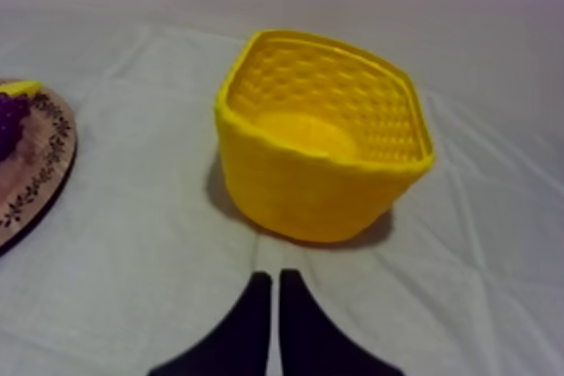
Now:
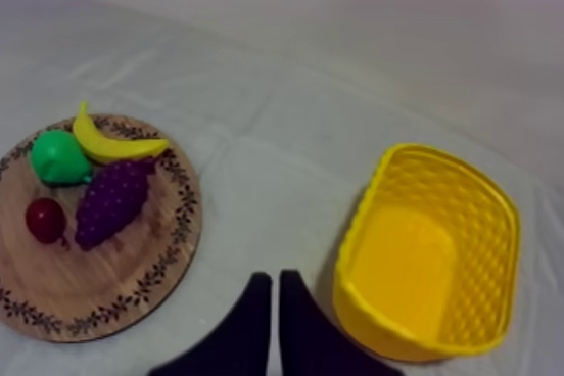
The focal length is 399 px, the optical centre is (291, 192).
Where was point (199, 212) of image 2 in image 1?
[74, 136]
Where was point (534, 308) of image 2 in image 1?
[462, 188]
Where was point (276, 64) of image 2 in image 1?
[144, 29]
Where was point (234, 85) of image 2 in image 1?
[105, 47]
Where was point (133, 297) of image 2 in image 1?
[4, 220]
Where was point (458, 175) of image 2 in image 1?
[334, 58]
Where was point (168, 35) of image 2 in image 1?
[41, 23]
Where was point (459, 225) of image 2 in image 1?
[351, 115]
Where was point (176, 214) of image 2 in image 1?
[49, 141]
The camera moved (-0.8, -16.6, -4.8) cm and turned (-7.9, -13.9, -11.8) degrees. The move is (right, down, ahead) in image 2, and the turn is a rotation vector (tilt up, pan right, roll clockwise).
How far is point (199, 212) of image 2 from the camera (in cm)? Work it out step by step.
Same point in image 1: (74, 136)
Lens distortion: too large to triangulate
Depth by eye ~ 43.4 cm
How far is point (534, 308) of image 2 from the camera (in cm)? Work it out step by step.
Same point in image 1: (462, 188)
Lens distortion: too large to triangulate
Depth by eye ~ 44.8 cm
